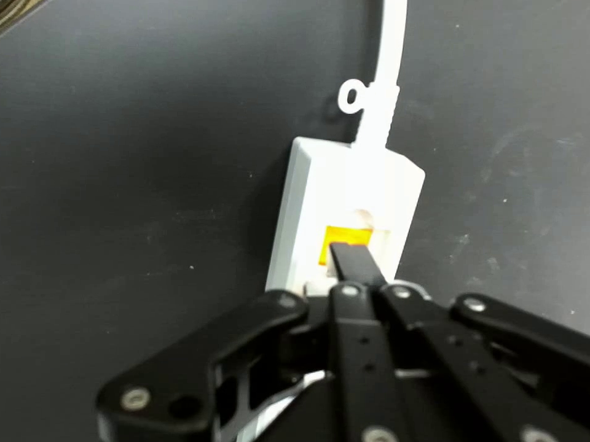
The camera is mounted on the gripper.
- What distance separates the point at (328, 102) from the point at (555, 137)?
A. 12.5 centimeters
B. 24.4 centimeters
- A
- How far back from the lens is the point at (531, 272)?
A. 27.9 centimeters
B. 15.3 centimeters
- A
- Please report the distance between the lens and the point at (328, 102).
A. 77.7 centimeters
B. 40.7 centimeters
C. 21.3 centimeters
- C
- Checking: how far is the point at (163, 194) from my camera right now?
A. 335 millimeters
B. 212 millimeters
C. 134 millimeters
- B
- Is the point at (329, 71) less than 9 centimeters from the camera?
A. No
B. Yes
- A
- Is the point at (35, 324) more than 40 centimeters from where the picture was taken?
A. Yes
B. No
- B
